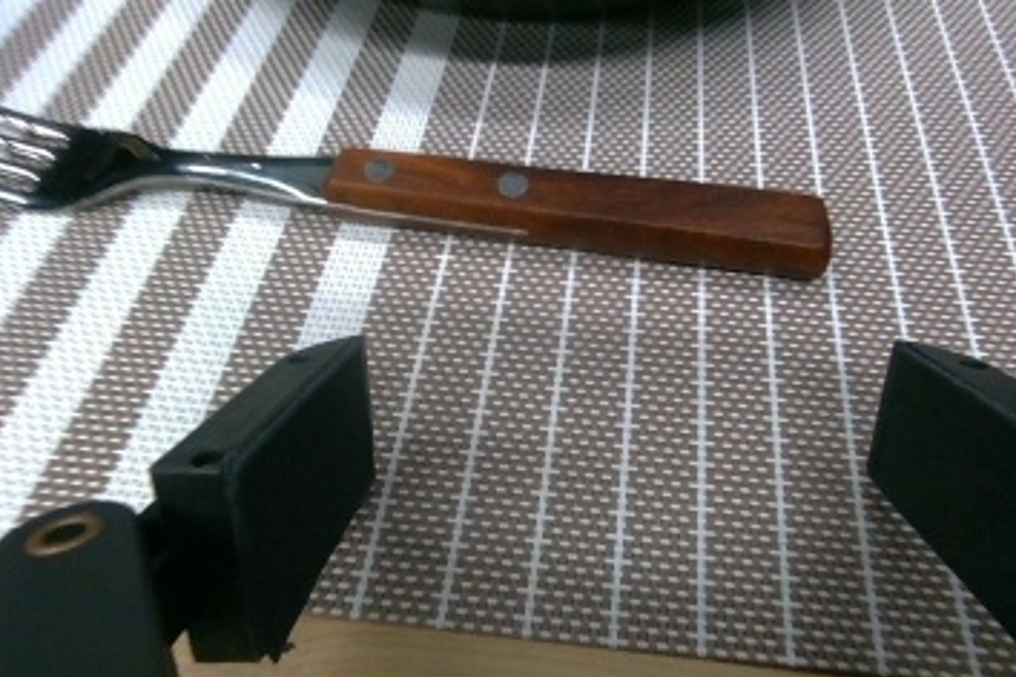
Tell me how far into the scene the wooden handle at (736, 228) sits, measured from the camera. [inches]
It's 5 inches away.
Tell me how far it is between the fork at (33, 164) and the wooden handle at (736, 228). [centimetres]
About 15 centimetres apart.
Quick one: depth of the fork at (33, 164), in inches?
5 inches.
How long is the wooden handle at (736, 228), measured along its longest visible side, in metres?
It's about 0.10 metres long.
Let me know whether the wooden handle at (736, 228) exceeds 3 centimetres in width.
Nope
